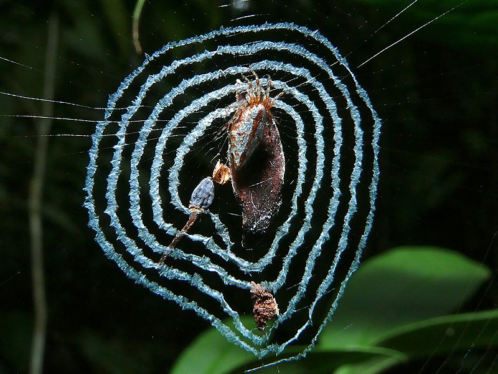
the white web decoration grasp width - 0.07 metres
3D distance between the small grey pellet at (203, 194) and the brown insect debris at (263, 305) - 0.03 metres
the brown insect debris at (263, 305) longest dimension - 0.01 metres
